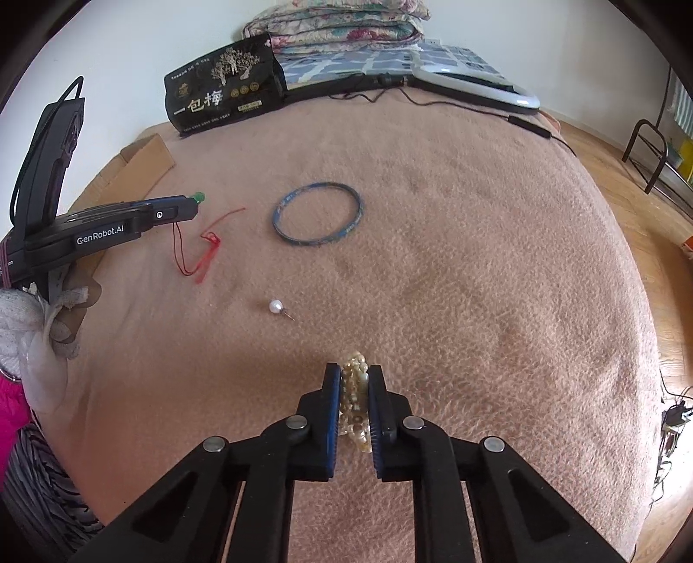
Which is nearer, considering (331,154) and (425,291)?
(425,291)

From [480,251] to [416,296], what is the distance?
60 millimetres

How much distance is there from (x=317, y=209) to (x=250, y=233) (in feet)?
0.190

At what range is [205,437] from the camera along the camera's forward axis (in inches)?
5.06

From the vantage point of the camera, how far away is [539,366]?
124 mm

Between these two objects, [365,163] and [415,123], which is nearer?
[365,163]

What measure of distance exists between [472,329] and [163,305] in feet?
0.742

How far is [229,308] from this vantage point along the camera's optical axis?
0.555 feet

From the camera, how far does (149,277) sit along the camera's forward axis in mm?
197

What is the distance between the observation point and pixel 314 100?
349mm

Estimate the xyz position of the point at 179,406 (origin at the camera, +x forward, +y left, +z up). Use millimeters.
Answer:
(139, 110, -69)

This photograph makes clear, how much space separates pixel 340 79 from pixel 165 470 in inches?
21.62

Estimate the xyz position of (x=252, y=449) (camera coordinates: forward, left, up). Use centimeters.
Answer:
(6.8, 2.9, -4.5)

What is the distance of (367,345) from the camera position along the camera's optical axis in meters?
0.146

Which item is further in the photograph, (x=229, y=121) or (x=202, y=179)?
(x=229, y=121)

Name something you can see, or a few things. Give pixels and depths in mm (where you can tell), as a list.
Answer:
- single pearl pin [276,306]: 162 mm
- pink blanket [476,282]: 155 mm
- bunched pearl necklace [355,398]
- dark blue bangle [317,214]

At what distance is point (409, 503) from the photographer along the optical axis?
0.102m

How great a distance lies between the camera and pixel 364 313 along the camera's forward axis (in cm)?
15.6
